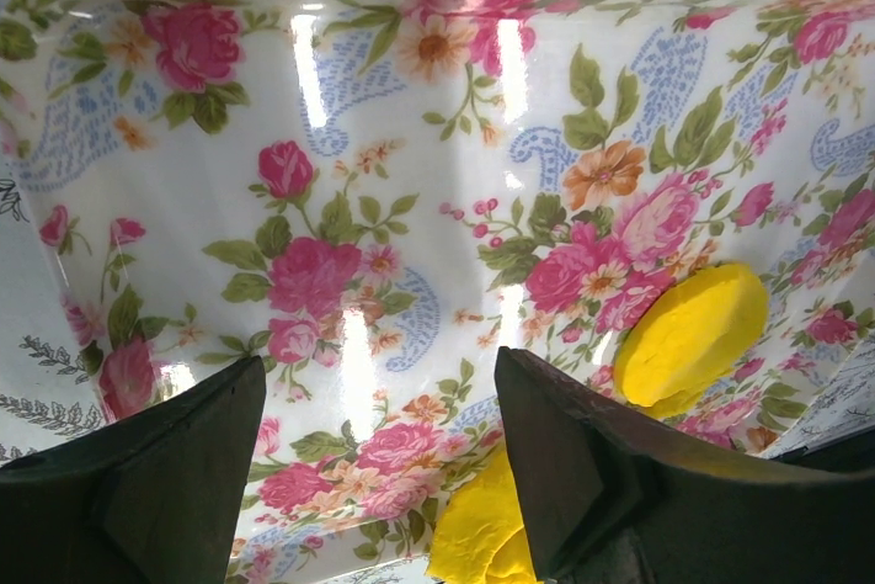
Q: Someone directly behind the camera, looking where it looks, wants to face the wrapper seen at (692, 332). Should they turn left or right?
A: right
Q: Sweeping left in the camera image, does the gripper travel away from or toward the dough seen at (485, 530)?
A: away from
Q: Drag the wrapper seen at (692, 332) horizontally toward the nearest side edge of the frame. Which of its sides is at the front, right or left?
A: right
